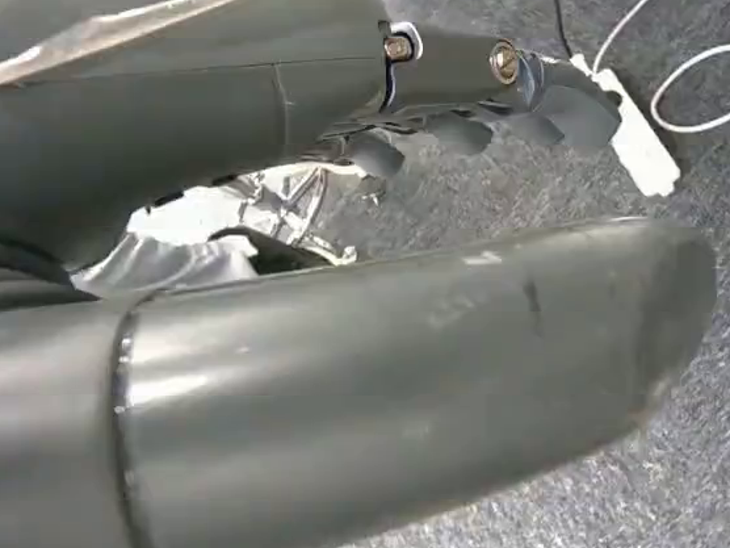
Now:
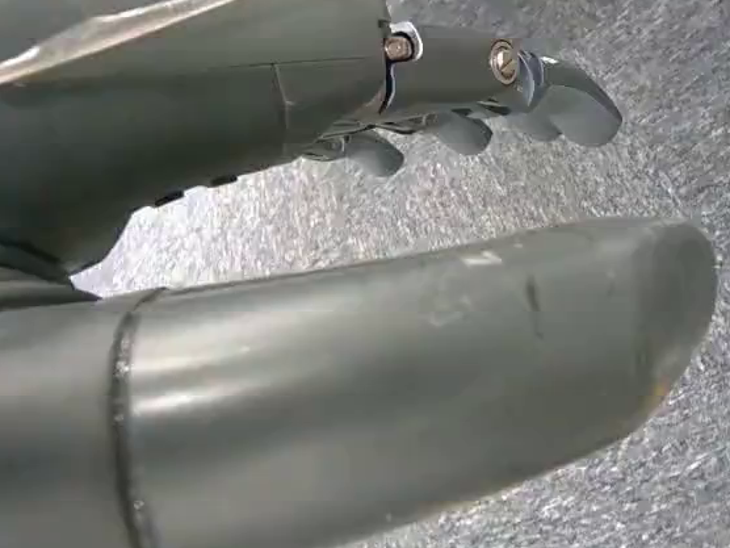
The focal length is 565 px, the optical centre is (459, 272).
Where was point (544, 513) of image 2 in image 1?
out of view
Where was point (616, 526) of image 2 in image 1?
out of view
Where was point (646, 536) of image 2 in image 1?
out of view
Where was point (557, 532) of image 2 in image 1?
out of view
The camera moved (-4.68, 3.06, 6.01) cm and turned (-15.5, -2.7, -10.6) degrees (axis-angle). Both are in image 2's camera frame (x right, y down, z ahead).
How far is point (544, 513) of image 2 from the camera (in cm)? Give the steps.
Match in image 1: out of view, so can't triangulate
Estimated depth ≈ 58.9 cm
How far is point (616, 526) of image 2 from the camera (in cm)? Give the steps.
Match in image 1: out of view, so can't triangulate
Estimated depth ≈ 54.7 cm
